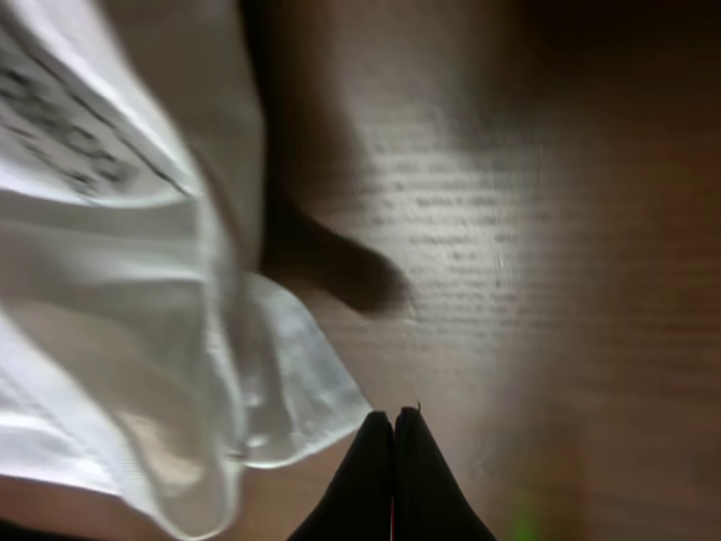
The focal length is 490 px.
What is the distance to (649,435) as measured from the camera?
0.156 meters

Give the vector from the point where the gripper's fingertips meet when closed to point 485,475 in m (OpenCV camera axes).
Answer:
(0.045, 0.049, 0.101)

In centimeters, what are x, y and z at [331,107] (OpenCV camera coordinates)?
(-0.7, -3.9, 11.6)

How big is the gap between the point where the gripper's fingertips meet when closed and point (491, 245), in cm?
6.0

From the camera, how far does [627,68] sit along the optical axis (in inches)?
3.67

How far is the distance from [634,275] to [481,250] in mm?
40

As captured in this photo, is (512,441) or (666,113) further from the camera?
(512,441)

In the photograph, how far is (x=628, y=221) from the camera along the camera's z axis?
0.370 ft

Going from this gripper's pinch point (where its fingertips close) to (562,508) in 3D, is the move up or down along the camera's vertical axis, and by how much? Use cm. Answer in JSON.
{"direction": "down", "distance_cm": 6.5}

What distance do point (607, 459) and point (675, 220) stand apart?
0.332ft

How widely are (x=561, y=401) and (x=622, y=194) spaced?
0.256ft

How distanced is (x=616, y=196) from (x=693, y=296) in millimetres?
37

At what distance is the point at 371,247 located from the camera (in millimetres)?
138

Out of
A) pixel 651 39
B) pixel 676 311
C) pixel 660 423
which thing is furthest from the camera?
pixel 660 423

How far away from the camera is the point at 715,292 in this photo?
0.117m

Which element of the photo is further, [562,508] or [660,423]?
[562,508]

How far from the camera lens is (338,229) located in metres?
0.138

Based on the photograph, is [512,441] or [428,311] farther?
[512,441]

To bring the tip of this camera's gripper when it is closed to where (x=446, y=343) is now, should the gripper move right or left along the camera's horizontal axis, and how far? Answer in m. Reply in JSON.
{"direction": "right", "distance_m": 0.021}

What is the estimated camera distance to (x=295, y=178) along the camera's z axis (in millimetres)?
131

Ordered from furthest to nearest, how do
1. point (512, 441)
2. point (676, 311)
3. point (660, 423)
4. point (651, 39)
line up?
point (512, 441) > point (660, 423) > point (676, 311) > point (651, 39)

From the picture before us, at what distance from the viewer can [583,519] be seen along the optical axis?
0.197 m

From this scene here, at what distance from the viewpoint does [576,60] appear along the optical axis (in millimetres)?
95

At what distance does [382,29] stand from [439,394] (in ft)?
0.393

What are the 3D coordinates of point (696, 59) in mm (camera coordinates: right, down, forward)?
(65, -41, 89)

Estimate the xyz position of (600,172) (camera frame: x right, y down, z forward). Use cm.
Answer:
(5.5, -2.3, 10.7)
